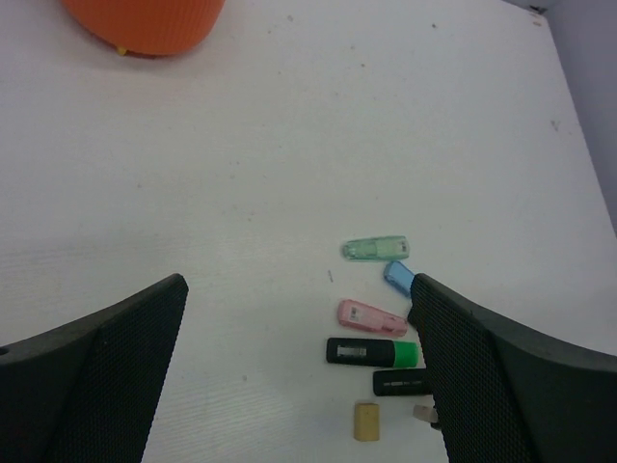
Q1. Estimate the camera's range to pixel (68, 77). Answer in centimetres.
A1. Estimated at 31.5 centimetres.

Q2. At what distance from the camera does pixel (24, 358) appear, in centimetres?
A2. 6.9 centimetres or so.

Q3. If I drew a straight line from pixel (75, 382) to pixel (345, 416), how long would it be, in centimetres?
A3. Around 32.5 centimetres.

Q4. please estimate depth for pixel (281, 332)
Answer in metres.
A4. The depth is 0.351 metres.

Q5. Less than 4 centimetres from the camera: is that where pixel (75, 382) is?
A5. No.

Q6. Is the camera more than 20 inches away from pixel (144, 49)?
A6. No.

